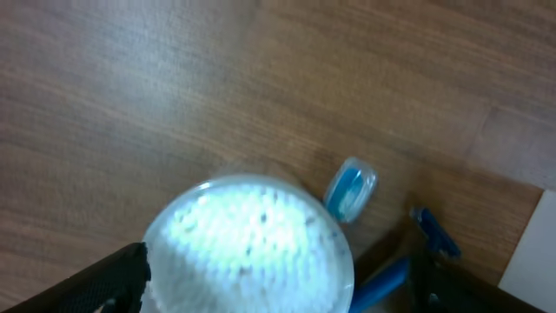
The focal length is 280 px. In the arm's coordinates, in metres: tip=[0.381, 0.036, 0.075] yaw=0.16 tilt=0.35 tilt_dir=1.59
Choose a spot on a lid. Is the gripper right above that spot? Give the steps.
Lid: pixel (252, 243)
Spot straight below the gripper: (270, 194)
Gap right in the image ≈ -0.008 m
Gap up in the image ≈ 0.000 m
Image right, in the arm's axes = (cos(yaw), sin(yaw)) = (cos(0.16), sin(0.16)) = (0.987, 0.159)
Image up, in the arm's axes = (-sin(yaw), cos(yaw)) = (-0.159, 0.987)
Move = gap right × image right + gap up × image up = -0.008 × (0.987, 0.159) + 0.000 × (-0.159, 0.987) = (-0.008, -0.001) m
Goal = tip + move = (0.381, 0.036) + (-0.008, -0.001) = (0.373, 0.035) m
Distance to move = √((-0.008)² + (-0.001)²) = 0.008 m
Lined up (within 0.02 m)? 0.008 < 0.02, so yes
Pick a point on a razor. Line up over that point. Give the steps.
Razor: pixel (434, 230)
Spot straight below the gripper: (270, 194)
Gap right in the image ≈ 0.108 m
Gap up in the image ≈ -0.022 m
Image right, in the arm's axes = (cos(yaw), sin(yaw)) = (cos(0.16), sin(0.16)) = (0.987, 0.159)
Image up, in the arm's axes = (-sin(yaw), cos(yaw)) = (-0.159, 0.987)
Move = gap right × image right + gap up × image up = 0.108 × (0.987, 0.159) + (-0.022) × (-0.159, 0.987) = (0.110, -0.005) m
Goal = tip + move = (0.381, 0.036) + (0.110, -0.005) = (0.491, 0.031) m
Distance to move = √(0.110² + (-0.005)²) = 0.110 m
Already lined up (within 0.02 m)? 0.110 ≥ 0.02, so no
